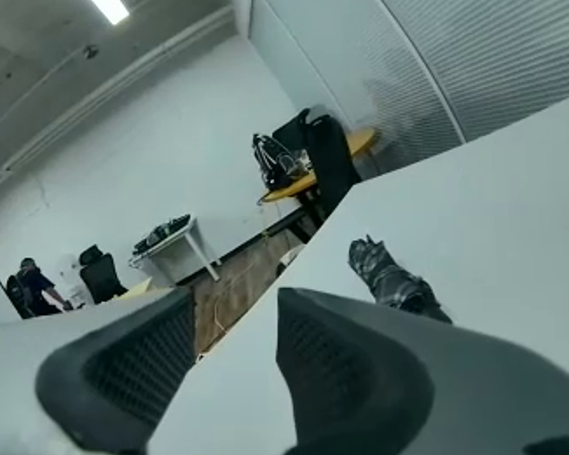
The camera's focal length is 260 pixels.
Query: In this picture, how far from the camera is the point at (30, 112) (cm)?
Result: about 232.3 centimetres
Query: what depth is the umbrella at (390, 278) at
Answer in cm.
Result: about 37.4 centimetres
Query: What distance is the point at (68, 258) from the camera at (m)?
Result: about 2.916 metres
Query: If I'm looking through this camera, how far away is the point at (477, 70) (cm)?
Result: about 81.2 centimetres
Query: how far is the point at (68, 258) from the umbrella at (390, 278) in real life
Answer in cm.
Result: about 392.5 centimetres
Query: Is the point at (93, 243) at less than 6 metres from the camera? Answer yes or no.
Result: yes
